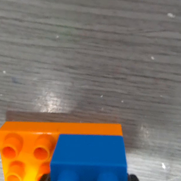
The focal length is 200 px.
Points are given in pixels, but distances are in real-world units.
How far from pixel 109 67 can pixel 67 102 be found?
2.8 cm

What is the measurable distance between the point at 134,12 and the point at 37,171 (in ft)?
0.28

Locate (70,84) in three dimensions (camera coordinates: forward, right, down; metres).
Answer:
(0.101, -0.010, -0.003)

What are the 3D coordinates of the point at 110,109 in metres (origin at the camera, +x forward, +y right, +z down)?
(0.104, 0.010, 0.009)

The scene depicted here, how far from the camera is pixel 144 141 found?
10.9 cm

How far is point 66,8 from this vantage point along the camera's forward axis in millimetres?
88

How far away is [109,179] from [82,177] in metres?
0.01

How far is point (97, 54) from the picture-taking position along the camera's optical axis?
0.308ft

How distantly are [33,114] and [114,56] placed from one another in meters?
0.05

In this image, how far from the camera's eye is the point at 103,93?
101 mm

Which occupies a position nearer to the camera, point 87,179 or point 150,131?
point 87,179

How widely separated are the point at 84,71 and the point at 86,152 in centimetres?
3.5

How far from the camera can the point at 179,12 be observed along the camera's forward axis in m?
0.08

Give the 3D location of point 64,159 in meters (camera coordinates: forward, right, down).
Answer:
(0.085, -0.010, 0.026)

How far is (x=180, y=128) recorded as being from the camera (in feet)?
0.34

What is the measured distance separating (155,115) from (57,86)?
52 millimetres

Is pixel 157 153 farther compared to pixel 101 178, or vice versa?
pixel 157 153

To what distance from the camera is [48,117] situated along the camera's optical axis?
0.11 meters

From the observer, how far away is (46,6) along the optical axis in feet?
0.29

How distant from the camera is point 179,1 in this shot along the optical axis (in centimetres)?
8.2

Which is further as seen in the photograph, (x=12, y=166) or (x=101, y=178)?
(x=12, y=166)
